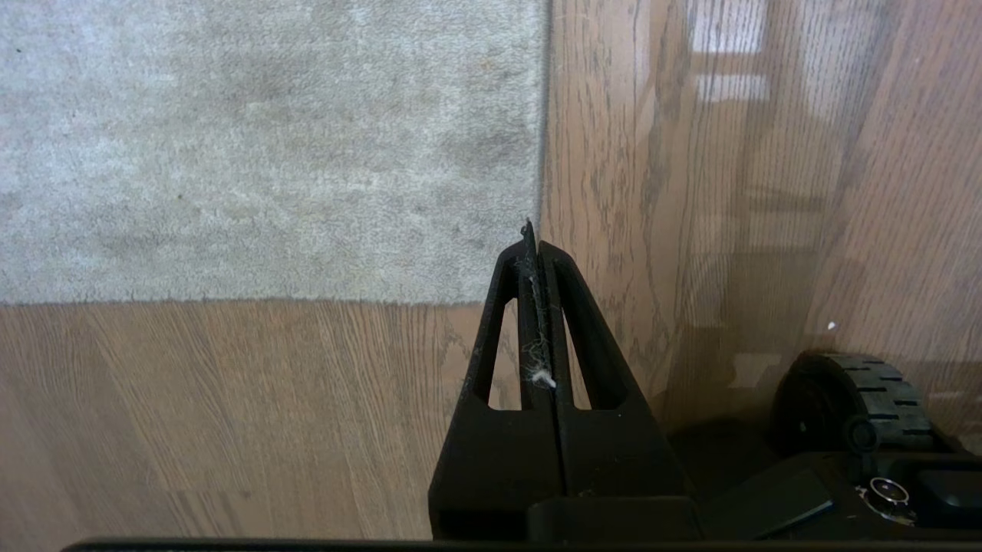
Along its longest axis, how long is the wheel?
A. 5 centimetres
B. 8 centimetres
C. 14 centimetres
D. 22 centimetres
C. 14 centimetres
